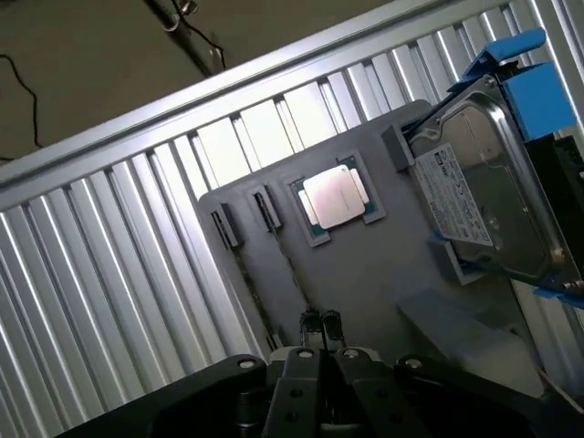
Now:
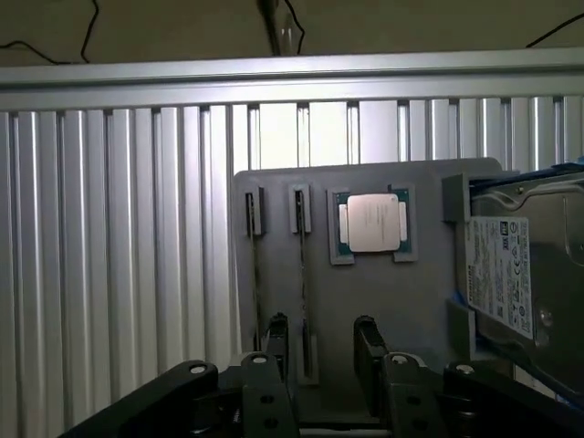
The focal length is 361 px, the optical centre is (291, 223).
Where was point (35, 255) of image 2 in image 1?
[50, 339]
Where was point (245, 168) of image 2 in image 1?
[205, 191]
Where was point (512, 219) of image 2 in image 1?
[440, 148]
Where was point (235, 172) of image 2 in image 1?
[198, 197]
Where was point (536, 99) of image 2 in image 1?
[438, 32]
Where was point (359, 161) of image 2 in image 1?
[304, 147]
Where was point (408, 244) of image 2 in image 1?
[372, 204]
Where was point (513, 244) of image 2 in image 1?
[449, 169]
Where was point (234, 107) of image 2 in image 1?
[176, 141]
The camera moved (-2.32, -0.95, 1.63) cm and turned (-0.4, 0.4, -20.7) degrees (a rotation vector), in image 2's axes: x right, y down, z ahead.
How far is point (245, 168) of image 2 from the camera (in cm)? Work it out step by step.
Match in image 1: (205, 191)
Lens distortion: small
Corrected for the turn = (205, 191) rotated by (0.4, -0.4, 20.7) degrees = (220, 160)
Shift in x = 220 − 245 = -25 px
Pixels from centre = 220 − 291 = -71 px
Depth = (focal length × move right − pixels from centre × move ahead) / shift = (361 × (-2.32) − (-71) × 1.63) / (-25) = (-837.52 − (-115.73)) / (-25) = -721.79 / (-25) = 28.9 cm
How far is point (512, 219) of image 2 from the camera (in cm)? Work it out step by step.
Match in image 1: (440, 148)
Lens distortion: small
Corrected for the turn = (440, 148) rotated by (0.4, -0.4, 20.7) degrees = (455, 203)
Shift in x = 455 − 512 = -57 px
Pixels from centre = 455 − 291 = 164 px
Depth = (focal length × move right − pixels from centre × move ahead) / shift = (361 × (-2.32) − 164 × 1.63) / (-57) = (-837.52 − 267.32) / (-57) = -1104.84 / (-57) = 19.4 cm
